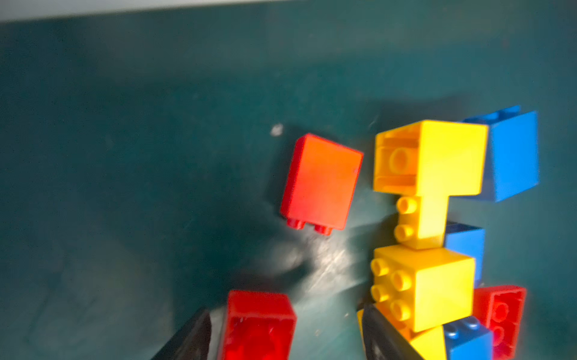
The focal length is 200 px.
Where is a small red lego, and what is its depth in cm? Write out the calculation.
Location: (259, 324)
Edge pixels: (225, 324), (294, 330)
Apparent size = sqrt((294 - 225)^2 + (330 - 324)^2) = 69 px
Actual size: about 3.0 cm
Depth = focal length * actual size / apparent size = 200 * 3.0 / 69 = 8.7 cm
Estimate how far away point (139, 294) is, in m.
0.10
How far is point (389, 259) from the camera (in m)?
0.12
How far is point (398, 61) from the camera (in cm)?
11.6
